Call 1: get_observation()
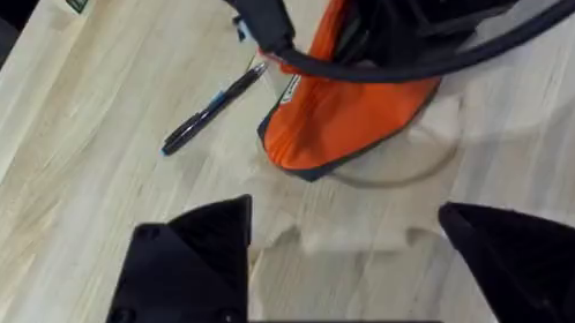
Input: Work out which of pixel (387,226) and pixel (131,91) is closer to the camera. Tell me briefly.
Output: Should be pixel (387,226).
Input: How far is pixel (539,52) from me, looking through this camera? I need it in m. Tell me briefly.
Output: Around 0.407 m.
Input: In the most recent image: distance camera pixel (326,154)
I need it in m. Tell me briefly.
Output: Around 0.370 m.
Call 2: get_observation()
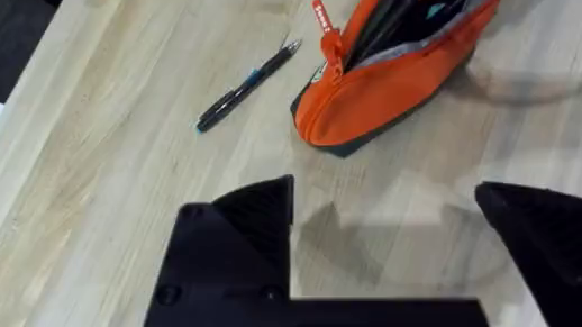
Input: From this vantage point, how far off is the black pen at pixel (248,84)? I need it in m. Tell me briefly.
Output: Its depth is about 0.433 m.
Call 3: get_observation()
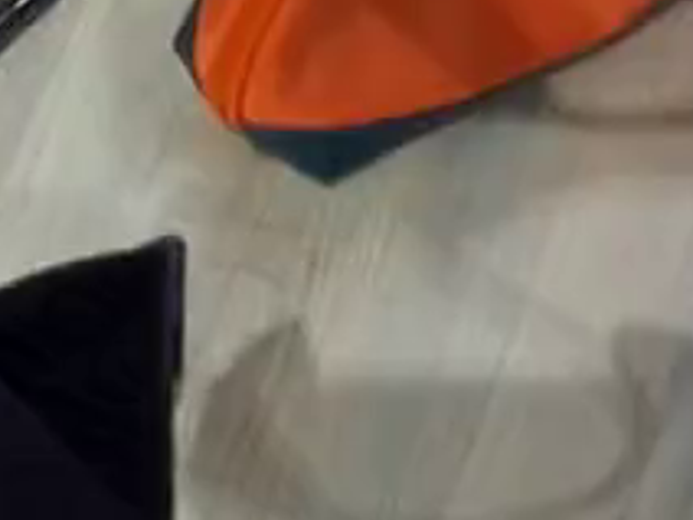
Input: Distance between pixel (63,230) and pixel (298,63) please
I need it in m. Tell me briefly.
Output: My estimate is 0.116 m.
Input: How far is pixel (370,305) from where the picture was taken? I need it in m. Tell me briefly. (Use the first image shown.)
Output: It's about 0.364 m away.
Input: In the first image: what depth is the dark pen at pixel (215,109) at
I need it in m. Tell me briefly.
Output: The depth is 0.435 m.
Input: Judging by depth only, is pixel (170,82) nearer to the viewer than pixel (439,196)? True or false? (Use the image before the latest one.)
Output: False.
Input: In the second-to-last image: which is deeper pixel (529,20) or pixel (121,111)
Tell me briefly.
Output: The farther one is pixel (121,111).
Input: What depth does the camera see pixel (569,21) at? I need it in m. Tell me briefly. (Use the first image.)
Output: 0.412 m, roughly.
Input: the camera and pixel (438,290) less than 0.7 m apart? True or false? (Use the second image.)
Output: True.
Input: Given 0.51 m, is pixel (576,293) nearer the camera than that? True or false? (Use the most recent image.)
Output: True.
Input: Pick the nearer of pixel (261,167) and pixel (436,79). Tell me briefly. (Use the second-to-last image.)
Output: Closer: pixel (436,79)
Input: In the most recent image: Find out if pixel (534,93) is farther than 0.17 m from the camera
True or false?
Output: True.
